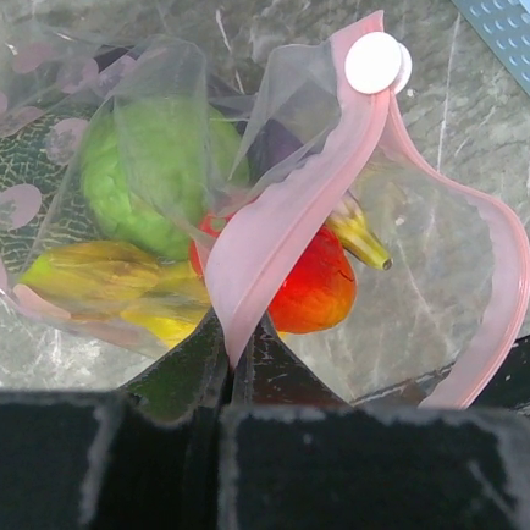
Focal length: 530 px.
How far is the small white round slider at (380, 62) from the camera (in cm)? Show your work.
Real size ≈ 1.7 cm
Endpoints: (346, 62), (410, 62)
Apparent size = 410 - 346 = 64 px
Distance from the camera = focal length * real size / apparent size = 530 * 1.7 / 64 = 14.1 cm
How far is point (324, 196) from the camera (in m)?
0.124
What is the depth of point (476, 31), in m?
0.373
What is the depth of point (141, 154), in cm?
21.8
